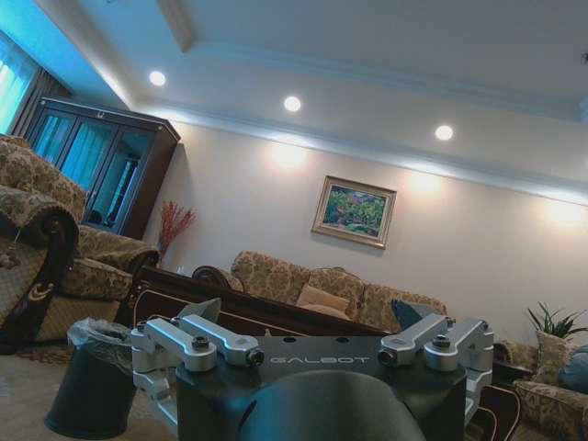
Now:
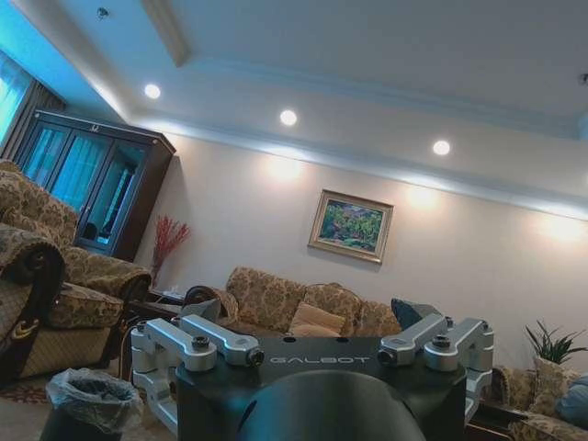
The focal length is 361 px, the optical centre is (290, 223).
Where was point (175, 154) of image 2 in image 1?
[180, 142]
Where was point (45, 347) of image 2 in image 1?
[59, 313]
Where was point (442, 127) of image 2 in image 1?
[444, 111]
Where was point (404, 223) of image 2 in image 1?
[407, 209]
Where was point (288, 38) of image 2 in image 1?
[294, 21]
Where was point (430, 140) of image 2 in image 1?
[432, 125]
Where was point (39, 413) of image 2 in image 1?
[56, 371]
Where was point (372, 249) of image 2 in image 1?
[375, 234]
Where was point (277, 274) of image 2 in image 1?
[282, 258]
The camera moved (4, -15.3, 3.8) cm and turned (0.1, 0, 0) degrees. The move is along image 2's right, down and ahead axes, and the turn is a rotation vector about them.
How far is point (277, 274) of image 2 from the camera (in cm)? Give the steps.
Same point in image 1: (282, 258)
Lens distortion: small
Corrected for the turn = (282, 258) rotated by (-0.1, 0, 0) degrees = (282, 259)
Disparity in y = 259 − 274 = -15 px
Pixels from centre = 259 − 223 = 36 px
Depth = (focal length × move down − pixels from centre × move ahead) / disparity = (361 × (-15.3) − 36 × 3.8) / (-15) = (-5523.3 − 136.8) / (-15) = -5660.1 / (-15) = 377.3 cm
